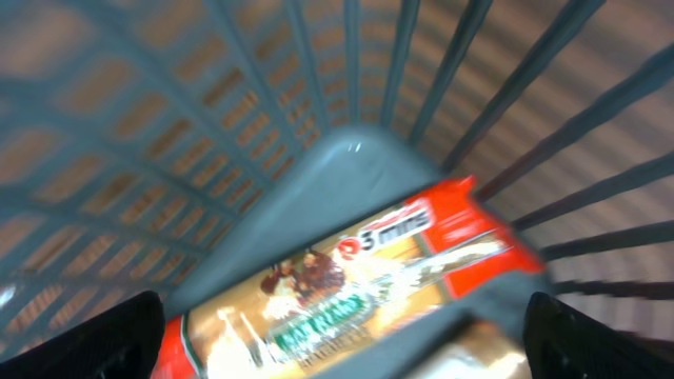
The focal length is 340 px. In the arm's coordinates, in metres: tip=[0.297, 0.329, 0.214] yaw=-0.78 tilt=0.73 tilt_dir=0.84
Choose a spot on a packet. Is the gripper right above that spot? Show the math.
Packet: pixel (312, 310)
Going straight down, the gripper lands at: (345, 297)
Gap right in the image ≈ -0.023 m
Gap up in the image ≈ -0.009 m
Image right, in the arm's axes = (cos(yaw), sin(yaw)) = (cos(-0.78), sin(-0.78)) = (0.711, -0.703)
Image up, in the arm's axes = (-sin(yaw), cos(yaw)) = (0.703, 0.711)
Move = gap right · image right + gap up · image up = -0.023 · (0.711, -0.703) + (-0.009) · (0.703, 0.711) = (-0.023, 0.010) m
Goal = tip + move = (0.297, 0.329) + (-0.023, 0.010) = (0.274, 0.339) m
Distance to move = √((-0.023)² + 0.010²) = 0.025 m
Lined up (within 0.02 m)? 0.025 ≥ 0.02, so no
